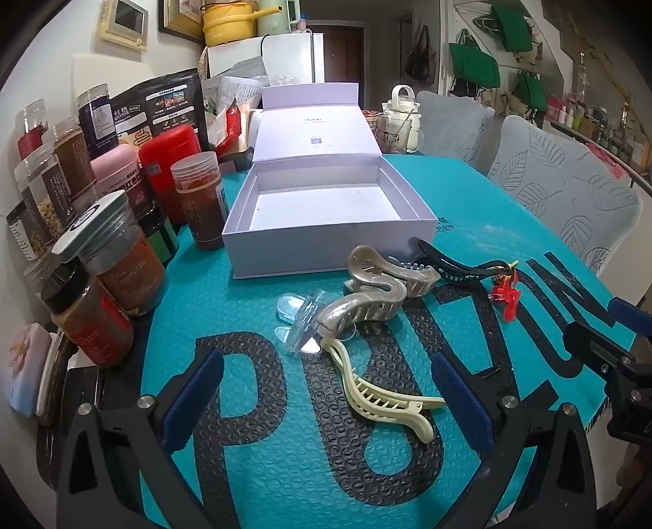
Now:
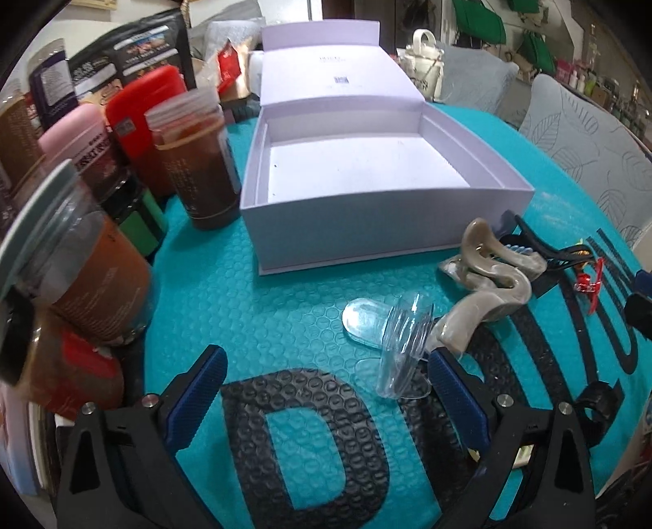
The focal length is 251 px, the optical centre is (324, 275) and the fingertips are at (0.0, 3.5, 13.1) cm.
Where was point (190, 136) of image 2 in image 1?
[198, 187]
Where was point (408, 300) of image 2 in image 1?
[316, 295]
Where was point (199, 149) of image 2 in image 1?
[203, 195]
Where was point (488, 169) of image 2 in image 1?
[412, 207]
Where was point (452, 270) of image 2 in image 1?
[351, 279]
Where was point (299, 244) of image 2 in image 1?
[257, 259]
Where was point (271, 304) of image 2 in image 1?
[237, 296]
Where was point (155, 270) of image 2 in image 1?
[167, 272]
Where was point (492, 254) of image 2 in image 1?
[378, 268]
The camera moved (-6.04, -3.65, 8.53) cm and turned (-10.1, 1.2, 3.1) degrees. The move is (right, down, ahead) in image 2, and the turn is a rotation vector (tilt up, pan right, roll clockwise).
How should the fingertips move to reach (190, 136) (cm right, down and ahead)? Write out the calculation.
Match in image 1: (198, 187)
Lens distortion: too large to triangulate
Depth ≈ 13.7 cm
Right of the camera ≈ -9.3 cm
Down from the camera ≈ -9.7 cm
Offset = (right, down, depth) - fingertips = (-9.3, -9.7, 13.7) - (0.0, 3.5, 13.1) = (-9.3, -13.2, 0.6) cm
Would the fingertips close on that exact spot? no
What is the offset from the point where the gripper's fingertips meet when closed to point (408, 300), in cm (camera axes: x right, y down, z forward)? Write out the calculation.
Match in image 1: (316, 295)
Lens distortion: small
Without the rotation = (316, 295) rotated by (10.1, -1.2, -3.1) degrees = (311, 251)
Parallax in x = 311 - 408 = -97 px
Pixels from centre = 311 - 324 = -13 px
Depth = (focal length × move right - pixels from centre × move ahead) / parallax = (251 × (-6.04) - (-13) × 8.53) / (-97) = (-1516.04 - (-110.89)) / (-97) = -1405.15 / (-97) = 14.5 cm
Right of the camera ≈ 5.1 cm
Down from the camera ≈ 1.5 cm
Offset = (right, down, depth) - fingertips = (5.1, 1.5, 14.5) - (0.0, 3.5, 13.1) = (5.1, -2.0, 1.4) cm
Would the fingertips close on that exact spot? no
